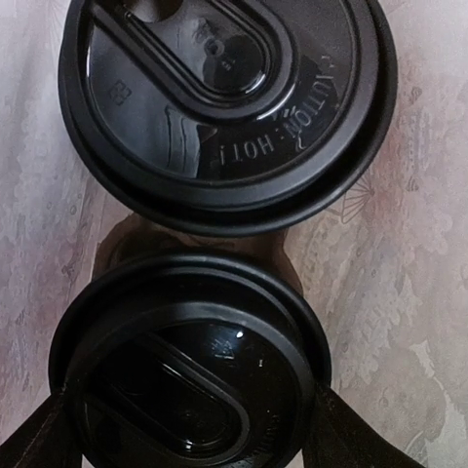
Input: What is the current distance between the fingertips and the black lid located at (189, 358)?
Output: 2.4 centimeters
